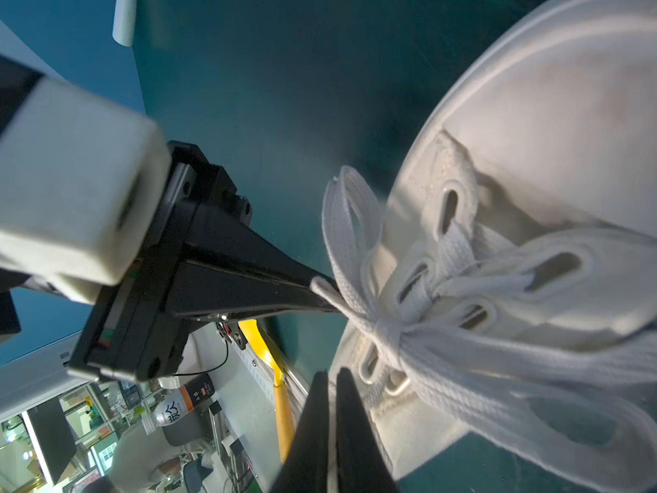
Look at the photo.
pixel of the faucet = Not found
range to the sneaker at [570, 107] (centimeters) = 6.9
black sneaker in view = NO
